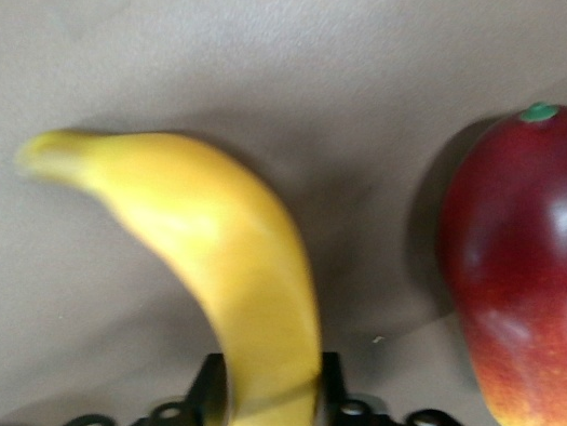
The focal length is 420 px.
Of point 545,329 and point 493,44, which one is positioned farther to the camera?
point 493,44

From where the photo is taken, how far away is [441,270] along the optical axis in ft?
0.438

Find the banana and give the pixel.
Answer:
(220, 235)

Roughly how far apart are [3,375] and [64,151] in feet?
0.330

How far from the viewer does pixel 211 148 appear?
13.1 centimetres

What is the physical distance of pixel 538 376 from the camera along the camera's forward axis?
122 mm

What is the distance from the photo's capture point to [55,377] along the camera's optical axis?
0.169 meters

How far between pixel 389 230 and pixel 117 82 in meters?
0.106

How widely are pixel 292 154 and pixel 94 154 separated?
6.2 centimetres

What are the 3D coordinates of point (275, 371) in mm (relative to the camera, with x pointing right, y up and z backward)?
(-2, -52, -137)

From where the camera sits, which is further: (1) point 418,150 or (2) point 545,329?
(1) point 418,150

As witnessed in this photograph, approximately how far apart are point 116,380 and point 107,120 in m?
0.104

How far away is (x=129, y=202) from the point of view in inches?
4.79

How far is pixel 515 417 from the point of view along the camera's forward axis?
14.0 cm

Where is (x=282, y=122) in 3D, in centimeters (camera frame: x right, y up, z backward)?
(0.0, 3.0, -14.1)

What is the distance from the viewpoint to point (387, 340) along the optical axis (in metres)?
0.171

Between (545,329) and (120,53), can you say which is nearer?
(545,329)

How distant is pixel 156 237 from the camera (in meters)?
0.124
